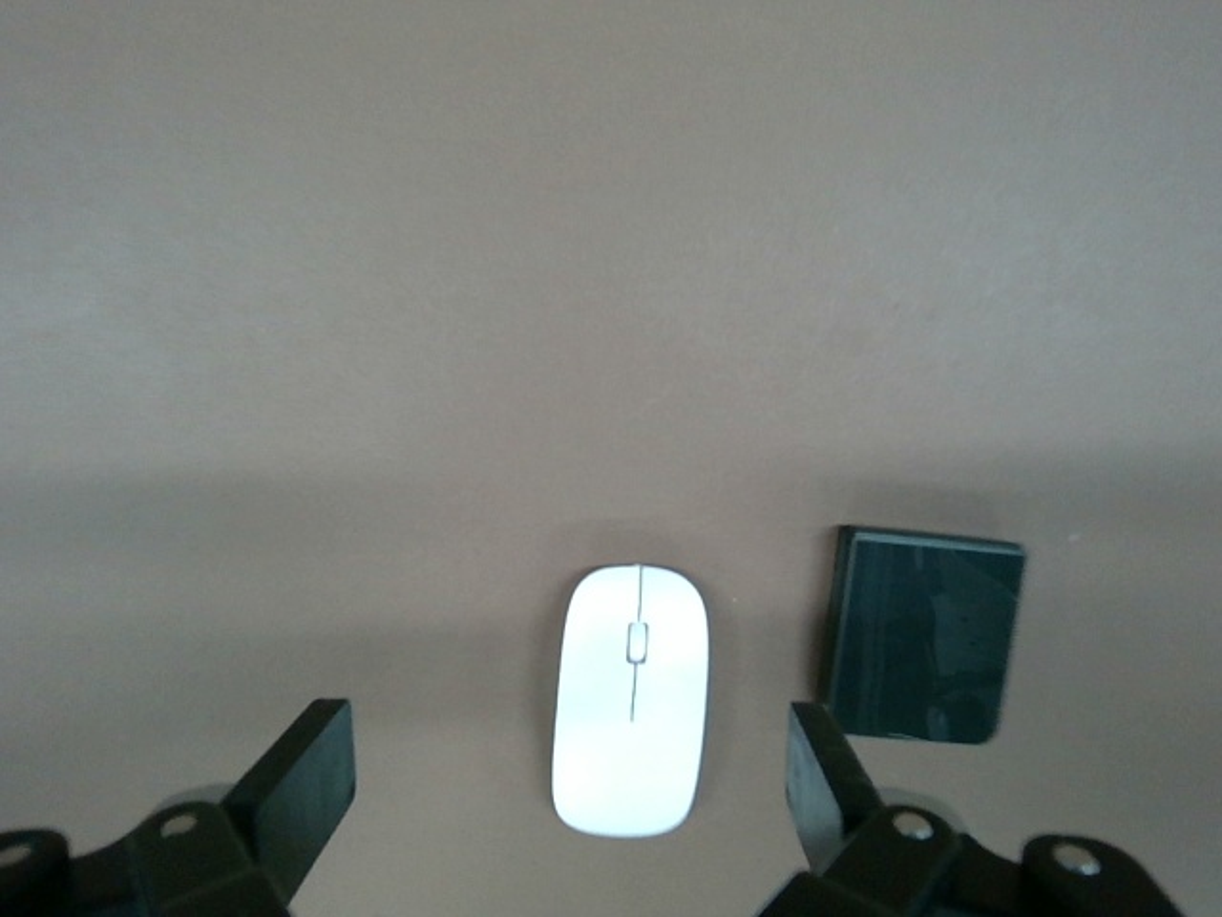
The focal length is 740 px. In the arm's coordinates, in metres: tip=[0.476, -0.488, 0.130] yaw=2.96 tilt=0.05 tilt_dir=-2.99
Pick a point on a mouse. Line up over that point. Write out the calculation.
Mouse: at (634, 648)
Going straight down, the gripper lands at: (576, 608)
Error right in the picture ~ 0.021 m
Error up in the picture ~ -0.015 m
Picture right, in the arm's axes = (cos(yaw), sin(yaw)) = (cos(2.96), sin(2.96)) = (-0.984, 0.181)
Picture up, in the arm's axes = (-sin(yaw), cos(yaw)) = (-0.181, -0.984)
Move = error right * picture right + error up * picture up = 0.021 * (-0.984, 0.181) + (-0.015) * (-0.181, -0.984) = (-0.018, 0.019) m
New position = tip + move = (0.476, -0.488) + (-0.018, 0.019) = (0.458, -0.469) m
Length of the move = sqrt((-0.018)**2 + 0.019**2) = 0.026 m
Lined up already (within 0.02 m)? 0.026 >= 0.02, so no
